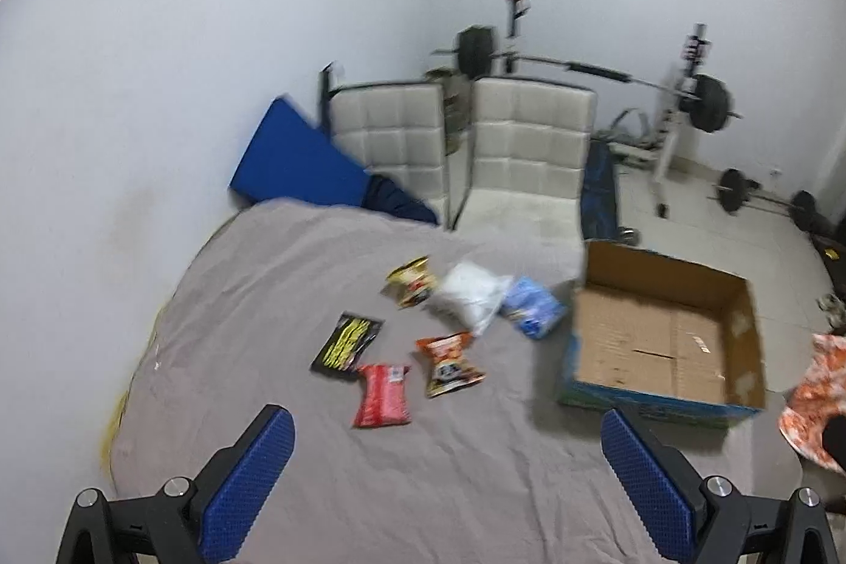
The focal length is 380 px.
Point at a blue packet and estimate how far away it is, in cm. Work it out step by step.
Pixel: (532, 306)
Edge pixels: (509, 289), (554, 327)
Span in the image = √((554 - 509)² + (327 - 289)²) = 59 px
Physical span ≈ 9.2 cm
Distance = focal length · physical span / span in the image = 380 · 9.2 / 59 = 59.3 cm
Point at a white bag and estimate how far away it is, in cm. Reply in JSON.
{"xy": [471, 295], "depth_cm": 57.1}
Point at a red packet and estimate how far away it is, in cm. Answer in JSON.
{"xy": [383, 395], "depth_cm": 49.8}
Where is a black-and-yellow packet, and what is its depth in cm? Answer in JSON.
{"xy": [347, 347], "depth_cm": 55.9}
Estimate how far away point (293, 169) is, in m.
0.863
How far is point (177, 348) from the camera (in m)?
0.548
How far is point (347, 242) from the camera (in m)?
0.703
